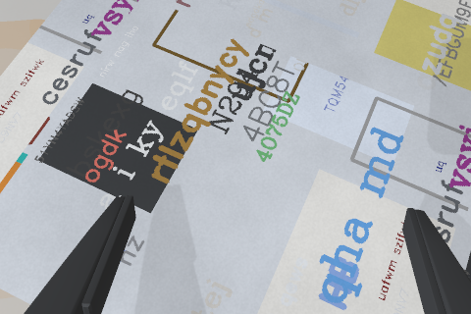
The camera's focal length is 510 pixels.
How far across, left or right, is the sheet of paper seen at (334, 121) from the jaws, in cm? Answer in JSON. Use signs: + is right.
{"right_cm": 2.1}
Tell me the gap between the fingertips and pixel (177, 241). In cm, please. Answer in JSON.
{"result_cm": 3.4}
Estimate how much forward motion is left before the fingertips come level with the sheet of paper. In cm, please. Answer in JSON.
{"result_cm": 4.3}
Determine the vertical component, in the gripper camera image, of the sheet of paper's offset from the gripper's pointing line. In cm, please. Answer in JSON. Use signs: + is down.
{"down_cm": -0.3}
